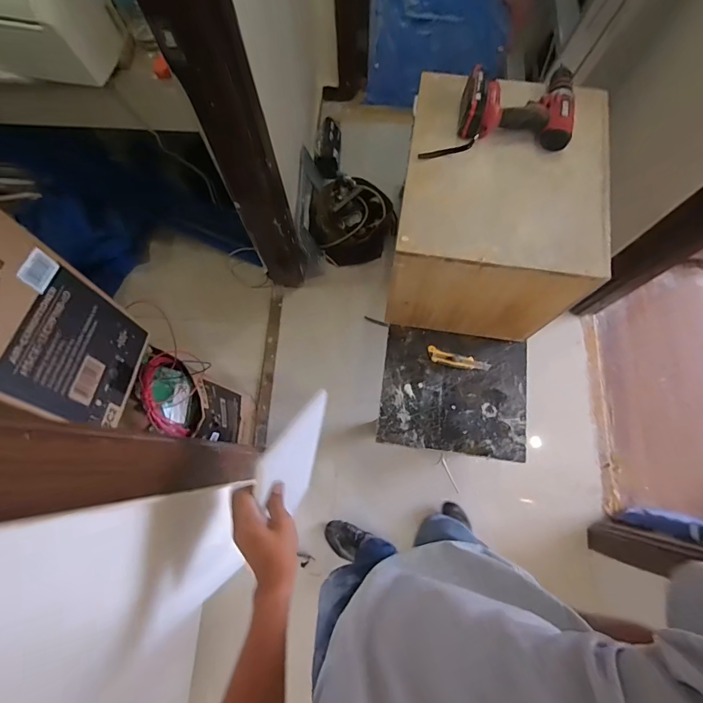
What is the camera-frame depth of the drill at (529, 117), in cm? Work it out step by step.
Edge pixels: (459, 108), (575, 108)
Actual size across the line of sight ≈ 23.6 cm
Size in the image = 575 − 459 = 116 px
Focal length ≈ 380 px
Depth = focal length × actual size / size in the image = 380 × 23.6 / 116 = 77.3 cm
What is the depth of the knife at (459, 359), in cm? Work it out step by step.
Edge pixels: (427, 351), (489, 369)
Actual size across the line of sight ≈ 18.2 cm
Size in the image = √((489 − 427)² + (369 − 351)²) = 65 px
Depth = focal length × actual size / size in the image = 380 × 18.2 / 65 = 106.4 cm
